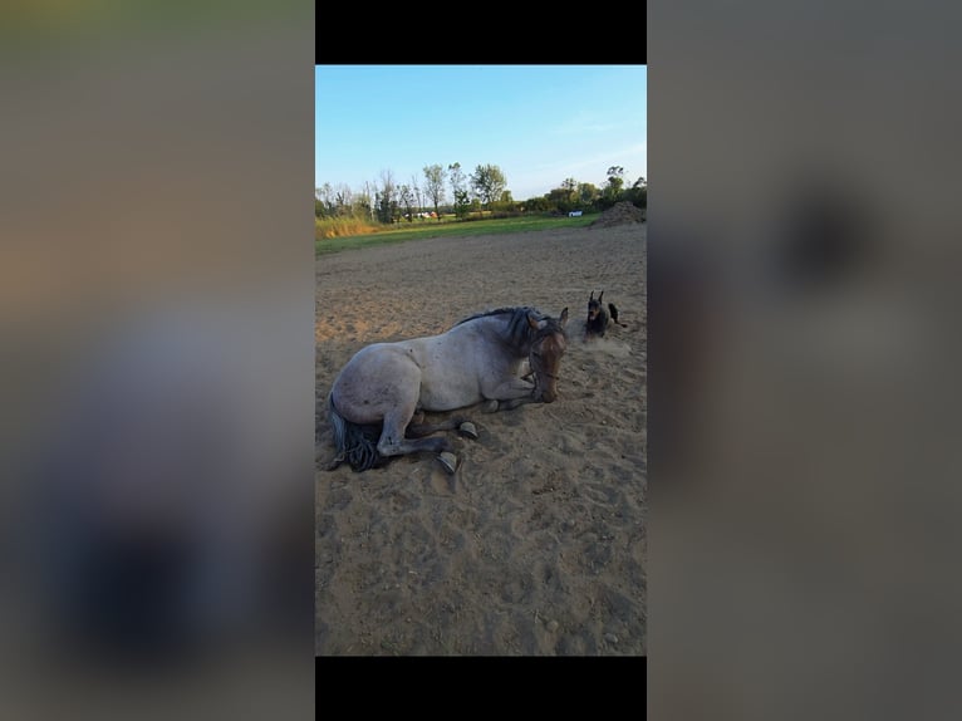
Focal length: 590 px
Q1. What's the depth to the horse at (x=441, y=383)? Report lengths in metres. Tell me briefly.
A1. Roughly 4.3m.

